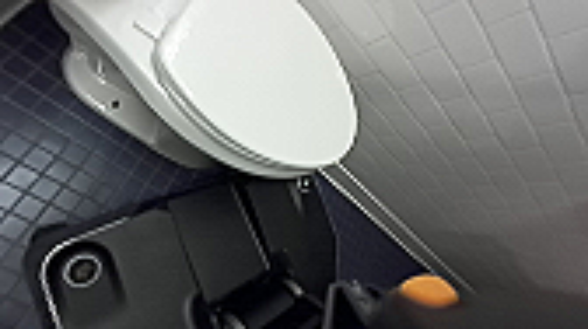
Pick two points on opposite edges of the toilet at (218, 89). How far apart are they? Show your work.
Real span: about 68.5 cm
Opposite edges: (75, 89), (348, 89)
Apparent span = 348 - 75 = 273 px
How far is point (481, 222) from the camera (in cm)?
120.8
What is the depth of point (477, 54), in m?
0.649
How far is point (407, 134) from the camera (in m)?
0.954
